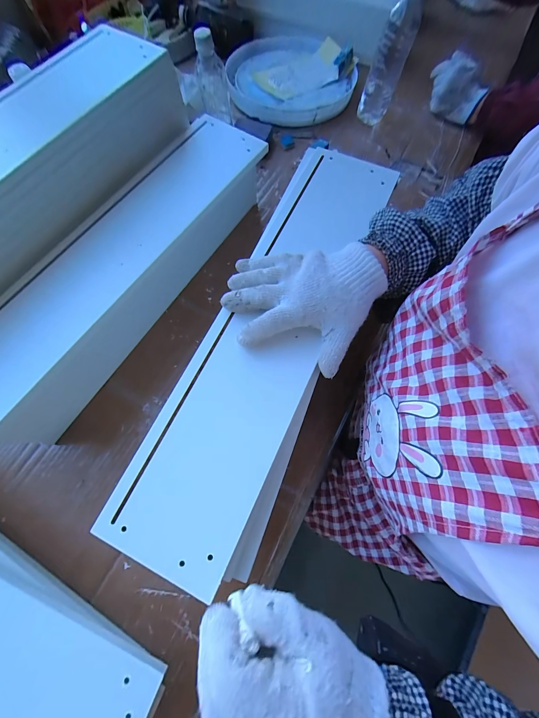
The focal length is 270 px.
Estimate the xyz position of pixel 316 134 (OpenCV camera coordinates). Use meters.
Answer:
(0.112, -0.543, 0.642)

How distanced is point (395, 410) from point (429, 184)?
580 millimetres

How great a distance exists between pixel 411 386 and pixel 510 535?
0.388 ft

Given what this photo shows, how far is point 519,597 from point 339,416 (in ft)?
0.923

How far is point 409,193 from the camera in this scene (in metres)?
0.553

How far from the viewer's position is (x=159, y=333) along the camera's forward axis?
1.522 feet

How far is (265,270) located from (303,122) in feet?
1.867

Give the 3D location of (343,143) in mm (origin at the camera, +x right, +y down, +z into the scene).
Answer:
(179, -521, 644)

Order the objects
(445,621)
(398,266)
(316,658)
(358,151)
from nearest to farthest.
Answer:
(316,658) < (398,266) < (358,151) < (445,621)

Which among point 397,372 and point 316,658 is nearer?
point 316,658

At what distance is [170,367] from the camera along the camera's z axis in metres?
0.444

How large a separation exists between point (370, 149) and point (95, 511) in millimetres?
885

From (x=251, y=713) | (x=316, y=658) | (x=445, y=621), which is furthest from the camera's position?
(x=445, y=621)

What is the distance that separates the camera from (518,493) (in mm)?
152

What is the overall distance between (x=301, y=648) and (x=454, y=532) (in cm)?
13.0

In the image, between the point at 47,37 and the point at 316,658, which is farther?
the point at 47,37

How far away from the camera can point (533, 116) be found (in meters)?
0.582

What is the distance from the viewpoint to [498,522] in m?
0.156

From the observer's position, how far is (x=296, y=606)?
0.655 feet

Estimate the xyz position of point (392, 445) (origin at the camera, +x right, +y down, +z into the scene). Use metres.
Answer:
(0.112, 0.079, 0.242)

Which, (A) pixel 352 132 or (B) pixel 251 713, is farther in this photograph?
(A) pixel 352 132

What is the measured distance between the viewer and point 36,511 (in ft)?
1.226

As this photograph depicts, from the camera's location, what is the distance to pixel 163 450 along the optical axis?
0.277m
